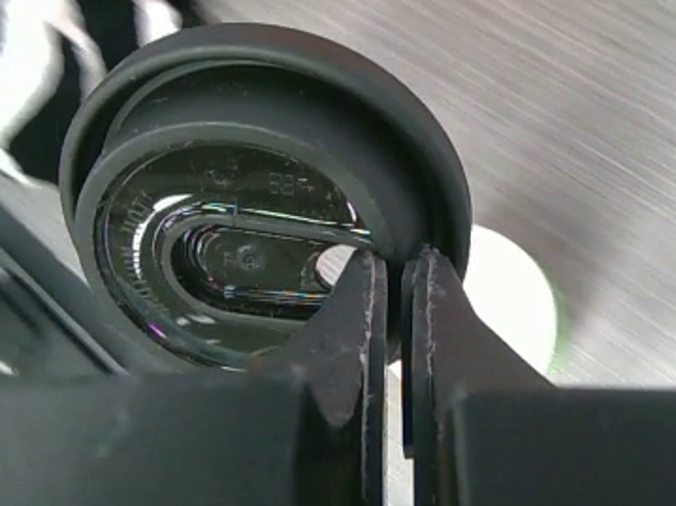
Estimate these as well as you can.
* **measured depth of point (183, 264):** 0.156 meters.
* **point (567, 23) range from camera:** 0.432 meters.
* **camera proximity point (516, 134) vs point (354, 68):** Point (354, 68).
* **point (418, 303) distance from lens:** 0.112 meters.
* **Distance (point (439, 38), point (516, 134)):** 0.083 meters.
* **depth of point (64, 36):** 0.479 meters.
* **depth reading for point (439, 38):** 0.467 meters.
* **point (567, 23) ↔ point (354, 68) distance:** 0.345 meters.
